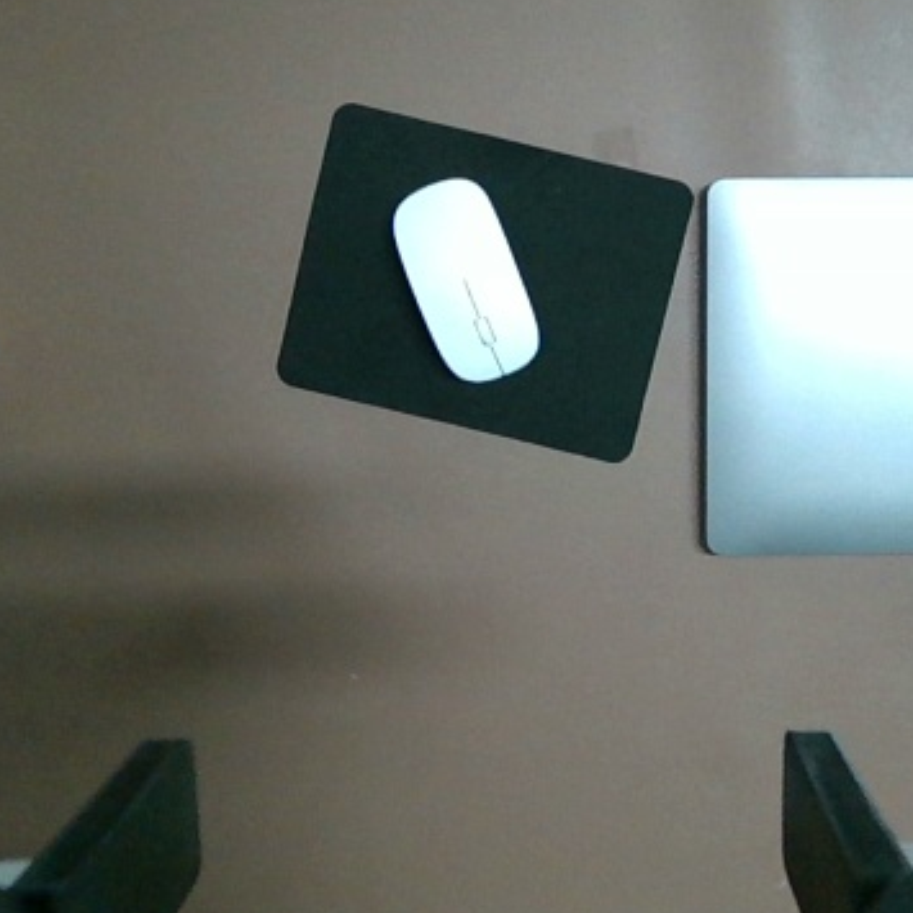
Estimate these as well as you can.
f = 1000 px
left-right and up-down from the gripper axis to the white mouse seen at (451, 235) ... left by 48 millimetres, then up by 108 millimetres
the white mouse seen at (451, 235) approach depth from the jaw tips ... 382 millimetres
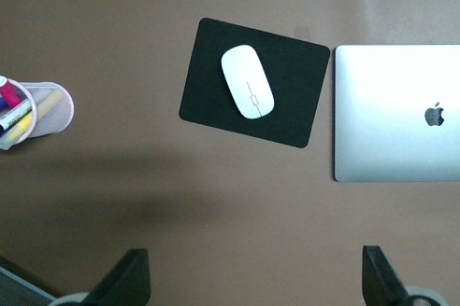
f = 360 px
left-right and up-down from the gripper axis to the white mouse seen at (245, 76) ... left by 42 millimetres, then up by 91 millimetres
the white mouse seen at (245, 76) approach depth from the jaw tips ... 380 millimetres
